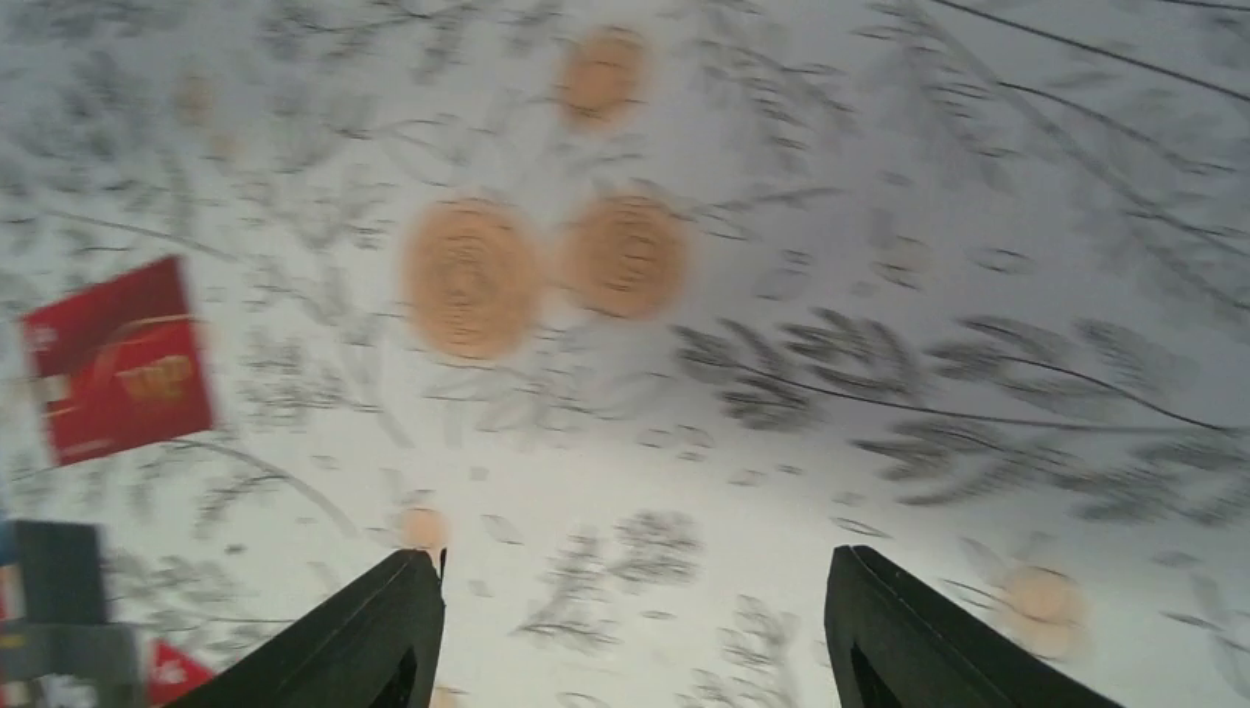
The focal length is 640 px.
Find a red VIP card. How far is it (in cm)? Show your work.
Position in the image: (111, 339)
Edges: (97, 285), (139, 446)
Size in the image = √((139 - 97)² + (446 - 285)²) = 166 px
Physical size ≈ 5.4 cm
Depth = focal length × physical size / size in the image = 640 × 5.4 / 166 = 20.8 cm
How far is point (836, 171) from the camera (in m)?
0.12
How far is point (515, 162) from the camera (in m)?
0.15
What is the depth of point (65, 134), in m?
0.20
